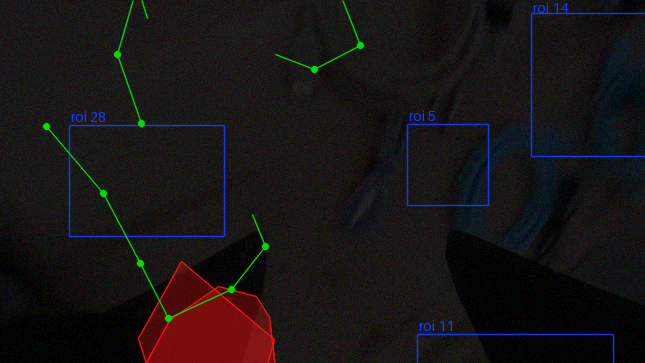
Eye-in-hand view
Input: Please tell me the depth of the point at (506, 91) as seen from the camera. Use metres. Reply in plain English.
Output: The point at (506, 91) sits 0.298 m from the camera.
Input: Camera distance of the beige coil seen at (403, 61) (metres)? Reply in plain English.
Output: The depth at the beige coil seen at (403, 61) is 0.248 m.
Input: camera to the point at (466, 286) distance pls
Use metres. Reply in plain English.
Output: The point at (466, 286) appears at a camera distance of 0.095 m.
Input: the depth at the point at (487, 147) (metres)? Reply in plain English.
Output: The distance from the camera to the point at (487, 147) is 0.286 m.
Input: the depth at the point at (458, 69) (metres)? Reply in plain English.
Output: The depth of the point at (458, 69) is 0.267 m.
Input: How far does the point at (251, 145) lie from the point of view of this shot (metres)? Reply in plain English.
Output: The z-distance from the camera to the point at (251, 145) is 0.214 m.
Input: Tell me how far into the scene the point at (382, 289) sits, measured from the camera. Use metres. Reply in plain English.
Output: Along the camera's viewing axis, the point at (382, 289) is 0.283 m out.
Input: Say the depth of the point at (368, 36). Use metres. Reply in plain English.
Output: From the lens, the point at (368, 36) is about 0.232 m away.
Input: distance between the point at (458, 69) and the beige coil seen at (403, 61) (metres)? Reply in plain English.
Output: As the crow flies, the point at (458, 69) to the beige coil seen at (403, 61) is 0.053 m.
